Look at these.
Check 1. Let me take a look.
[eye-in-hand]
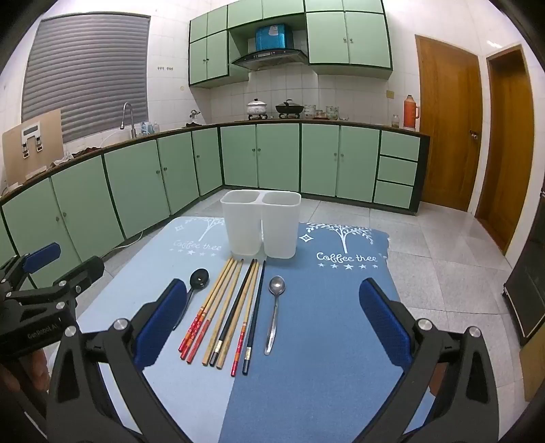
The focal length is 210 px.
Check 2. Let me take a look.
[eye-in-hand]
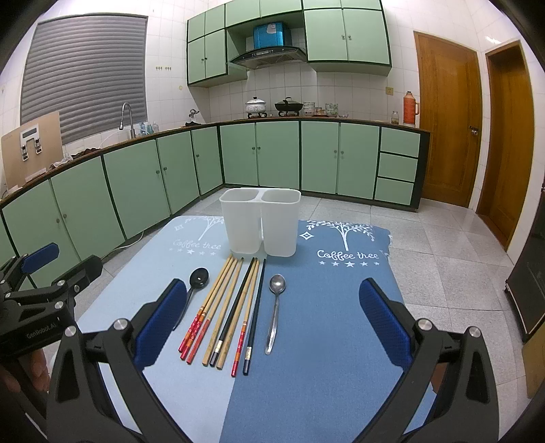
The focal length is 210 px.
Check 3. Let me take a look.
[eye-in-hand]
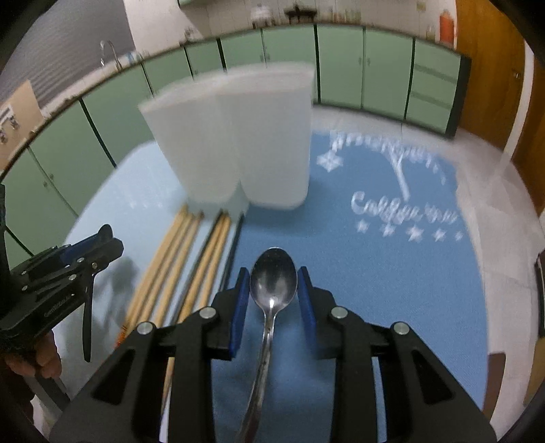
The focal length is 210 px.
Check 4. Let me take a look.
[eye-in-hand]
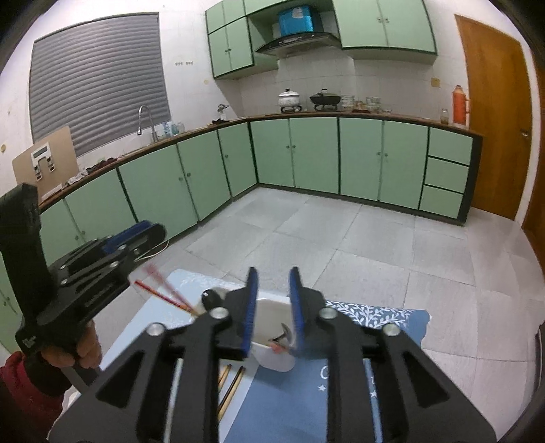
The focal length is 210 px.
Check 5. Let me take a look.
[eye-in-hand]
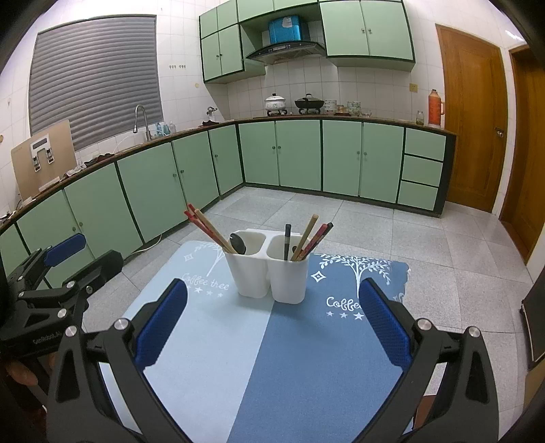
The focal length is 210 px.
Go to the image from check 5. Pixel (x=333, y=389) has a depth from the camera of 229 mm.
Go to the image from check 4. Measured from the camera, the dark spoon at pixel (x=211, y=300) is 288 mm away.
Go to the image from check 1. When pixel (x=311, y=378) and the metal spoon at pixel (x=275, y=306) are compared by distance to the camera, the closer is pixel (x=311, y=378).
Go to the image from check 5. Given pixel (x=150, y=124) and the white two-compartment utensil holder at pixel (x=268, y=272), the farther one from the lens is pixel (x=150, y=124).
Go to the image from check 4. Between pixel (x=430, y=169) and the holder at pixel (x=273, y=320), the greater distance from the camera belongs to pixel (x=430, y=169).
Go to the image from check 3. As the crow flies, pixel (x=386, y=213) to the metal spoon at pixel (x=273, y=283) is 138 mm.
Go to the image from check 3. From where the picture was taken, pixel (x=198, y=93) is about 121 mm away.
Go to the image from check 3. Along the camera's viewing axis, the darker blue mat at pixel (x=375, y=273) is 150 mm out.
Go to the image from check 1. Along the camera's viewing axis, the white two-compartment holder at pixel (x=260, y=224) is 406 mm out.
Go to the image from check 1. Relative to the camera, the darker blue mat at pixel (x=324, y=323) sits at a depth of 280 mm.
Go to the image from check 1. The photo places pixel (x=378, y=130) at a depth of 1490 mm.
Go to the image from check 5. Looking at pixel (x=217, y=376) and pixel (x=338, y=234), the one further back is pixel (x=338, y=234).
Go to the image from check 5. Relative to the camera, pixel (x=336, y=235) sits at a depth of 1429 mm.
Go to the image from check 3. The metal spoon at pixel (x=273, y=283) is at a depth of 115 mm.
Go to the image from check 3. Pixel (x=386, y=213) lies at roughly 184 mm from the camera.
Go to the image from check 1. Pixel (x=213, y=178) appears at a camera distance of 2208 mm.
